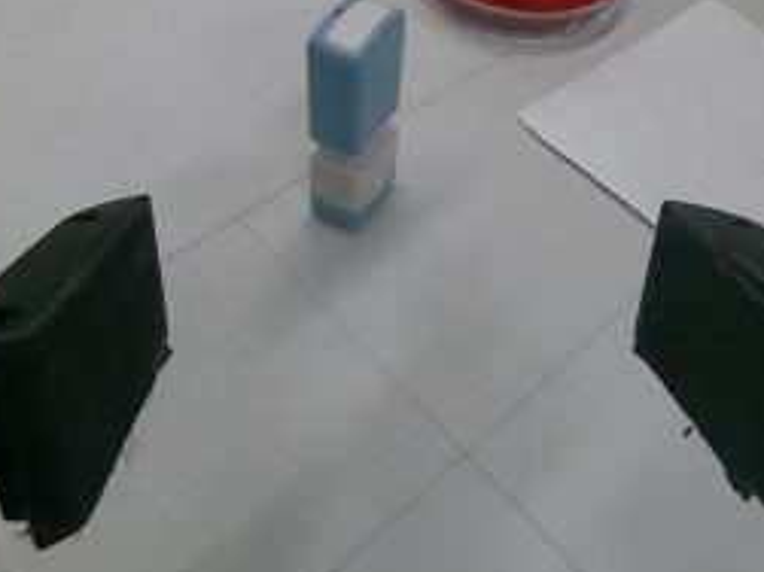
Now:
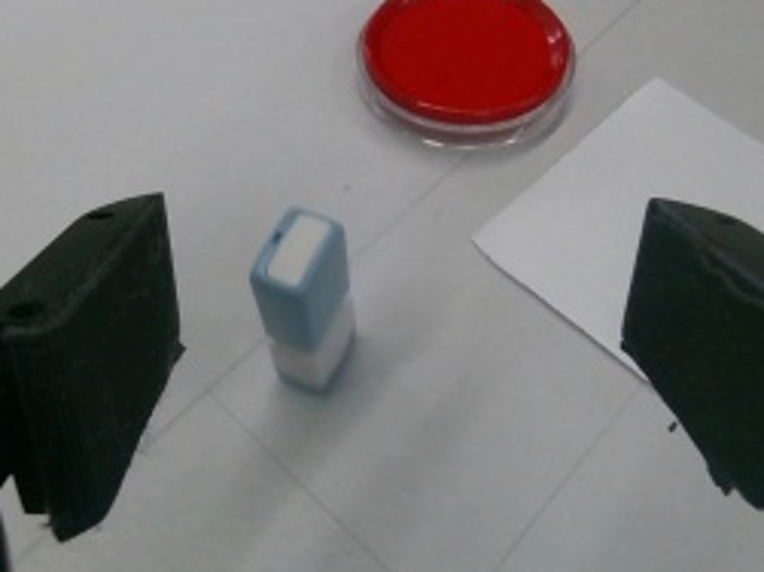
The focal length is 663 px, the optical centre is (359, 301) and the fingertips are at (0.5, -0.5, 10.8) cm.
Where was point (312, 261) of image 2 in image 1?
[371, 32]
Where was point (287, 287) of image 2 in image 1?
[345, 53]
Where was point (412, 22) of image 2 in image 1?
out of view
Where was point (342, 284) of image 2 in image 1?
[392, 94]
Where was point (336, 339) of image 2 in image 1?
[377, 168]
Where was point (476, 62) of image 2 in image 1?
out of view
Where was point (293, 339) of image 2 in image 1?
[337, 140]
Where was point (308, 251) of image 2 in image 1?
[368, 26]
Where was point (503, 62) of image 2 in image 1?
out of view
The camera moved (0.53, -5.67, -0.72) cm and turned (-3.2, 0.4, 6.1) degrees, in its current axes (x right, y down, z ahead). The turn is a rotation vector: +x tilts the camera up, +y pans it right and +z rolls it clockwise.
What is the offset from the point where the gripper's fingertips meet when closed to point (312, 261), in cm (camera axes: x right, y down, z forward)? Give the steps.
In image 1: (371, 32)
Lens distortion: small
With the camera's turn undone = (371, 32) rotated by (3.2, -0.4, -6.1) degrees = (335, -12)
Parallax in y = -12 − 261 = -273 px
Pixels from centre = -12 − 301 = -313 px
Depth = (focal length × move down − pixels from centre × move ahead) / parallax = (663 × (-5.67) − (-313) × (-0.72)) / (-273) = (-3759.21 − 225.36) / (-273) = -3984.57 / (-273) = 14.6 cm
Right of the camera = (x − centre x) × depth / focal length = (312 − 359) × 14.6 / 663 = -1.0 cm
Down from the camera = (y − centre y) × depth / focal length = (261 − 301) × 14.6 / 663 = -0.9 cm
From the fingertips = (right, down, depth) − fingertips = (-1.0, -0.9, 14.6) − (0.5, -0.5, 10.8) = (-1.5, -0.4, 3.8) cm
Between the fingers? no
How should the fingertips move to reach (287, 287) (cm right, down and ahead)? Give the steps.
In image 1: (345, 53)
Lens distortion: small
With the camera's turn undone = (345, 53) rotated by (3.2, -0.4, -6.1) degrees = (311, 13)
Parallax in y = 13 − 287 = -274 px
Pixels from centre = 13 − 301 = -288 px
Depth = (focal length × move down − pixels from centre × move ahead) / parallax = (663 × (-5.67) − (-288) × (-0.72)) / (-274) = (-3759.21 − 207.36) / (-274) = -3966.57 / (-274) = 14.5 cm
Right of the camera = (x − centre x) × depth / focal length = (287 − 359) × 14.5 / 663 = -1.6 cm
Down from the camera = (y − centre y) × depth / focal length = (287 − 301) × 14.5 / 663 = -0.3 cm
From the fingertips = (right, down, depth) − fingertips = (-1.6, -0.3, 14.5) − (0.5, -0.5, 10.8) = (-2.1, 0.2, 3.7) cm
Between the fingers? no
